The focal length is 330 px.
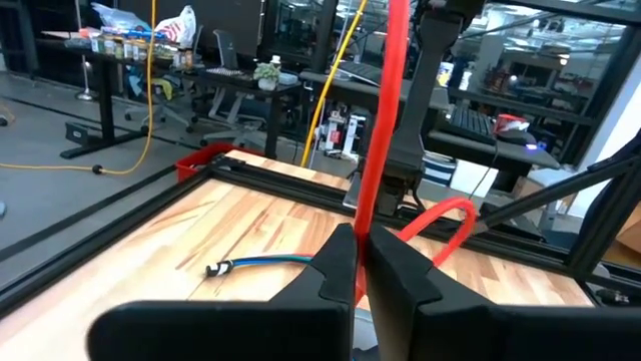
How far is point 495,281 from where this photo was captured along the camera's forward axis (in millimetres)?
542

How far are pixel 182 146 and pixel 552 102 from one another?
12.084ft

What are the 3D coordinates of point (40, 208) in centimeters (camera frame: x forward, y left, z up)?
(185.0, 163.4, -13.9)

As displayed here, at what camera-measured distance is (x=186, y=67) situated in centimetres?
209.4

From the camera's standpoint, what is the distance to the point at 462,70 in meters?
3.297

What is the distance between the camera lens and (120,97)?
3715mm

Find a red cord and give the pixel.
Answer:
[386,110]

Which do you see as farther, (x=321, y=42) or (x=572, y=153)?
(x=572, y=153)

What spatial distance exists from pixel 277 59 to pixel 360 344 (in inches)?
78.78

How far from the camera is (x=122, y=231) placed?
45.7 cm

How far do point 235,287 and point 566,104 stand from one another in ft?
12.609

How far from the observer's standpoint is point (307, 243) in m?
0.541

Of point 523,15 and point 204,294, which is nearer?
point 204,294

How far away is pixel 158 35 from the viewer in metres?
2.228

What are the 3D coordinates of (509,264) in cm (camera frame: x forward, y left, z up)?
(60.1, -34.7, -15.0)

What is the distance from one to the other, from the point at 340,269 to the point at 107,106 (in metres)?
3.299

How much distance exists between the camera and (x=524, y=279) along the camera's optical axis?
566mm

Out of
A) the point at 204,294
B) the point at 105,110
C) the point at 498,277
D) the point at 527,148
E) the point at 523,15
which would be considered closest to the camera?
the point at 204,294
